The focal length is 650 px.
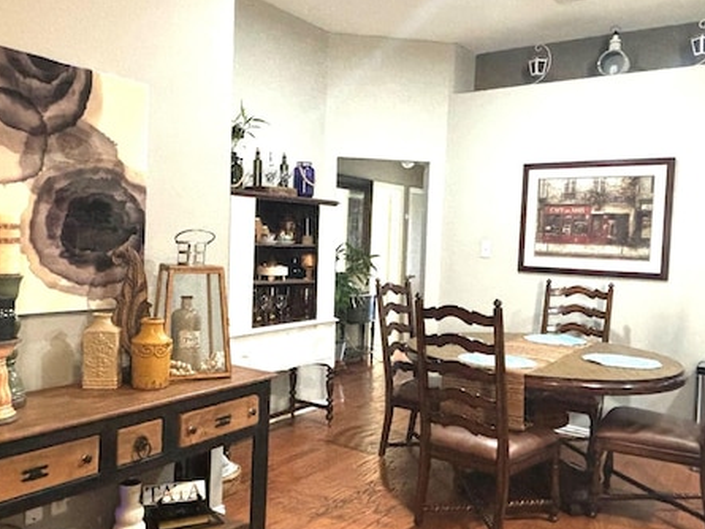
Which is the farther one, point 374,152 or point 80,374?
point 374,152

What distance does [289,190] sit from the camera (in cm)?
418

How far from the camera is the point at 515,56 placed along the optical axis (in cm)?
538

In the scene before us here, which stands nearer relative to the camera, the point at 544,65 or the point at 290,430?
the point at 290,430

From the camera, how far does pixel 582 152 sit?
15.4 feet

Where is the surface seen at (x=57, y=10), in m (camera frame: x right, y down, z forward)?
(-1.01, -0.87, 2.18)

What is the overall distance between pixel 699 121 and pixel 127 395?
3.88m

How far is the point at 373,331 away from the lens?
7.07 meters

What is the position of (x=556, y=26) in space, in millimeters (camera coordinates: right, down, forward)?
(1477, -1730, 4804)

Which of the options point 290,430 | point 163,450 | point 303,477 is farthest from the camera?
point 290,430

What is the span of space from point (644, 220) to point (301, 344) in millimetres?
2446

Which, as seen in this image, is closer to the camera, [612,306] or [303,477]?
[303,477]

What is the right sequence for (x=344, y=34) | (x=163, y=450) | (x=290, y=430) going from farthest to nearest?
(x=344, y=34) → (x=290, y=430) → (x=163, y=450)

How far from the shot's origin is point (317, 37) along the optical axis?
4968mm

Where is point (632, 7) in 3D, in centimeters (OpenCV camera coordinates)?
(183, -168, 436)

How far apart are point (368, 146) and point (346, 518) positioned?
10.0 ft

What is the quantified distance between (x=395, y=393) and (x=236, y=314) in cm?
103

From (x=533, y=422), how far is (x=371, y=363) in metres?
3.67

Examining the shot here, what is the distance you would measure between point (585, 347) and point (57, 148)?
9.57ft

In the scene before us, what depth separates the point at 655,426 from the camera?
3105mm

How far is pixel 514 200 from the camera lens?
5.00 m

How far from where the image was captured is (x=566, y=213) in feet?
15.6

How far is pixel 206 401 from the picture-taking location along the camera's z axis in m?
2.30
